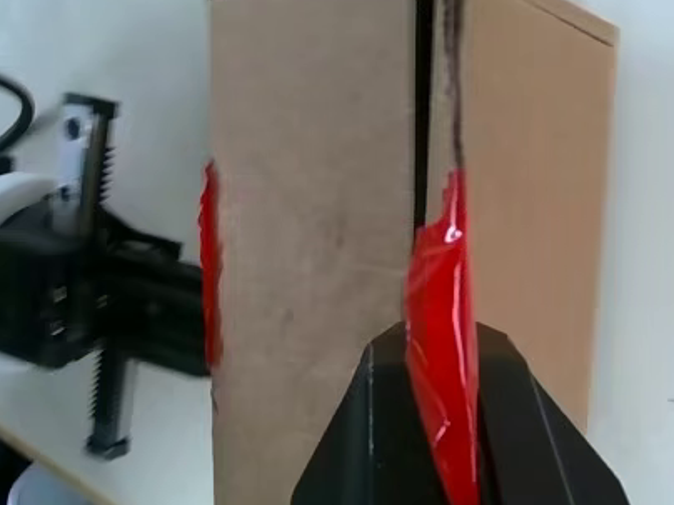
From where the picture was taken, the spot at 386,450 is about 2.4 inches away.
The spot at 434,235 and the spot at 301,337 are 2.1 inches apart.
The range from the camera to the spot at 216,22 is 4.9 inches.
Of the two, the spot at 397,247 and the spot at 417,365, the one nearest the camera is the spot at 417,365.
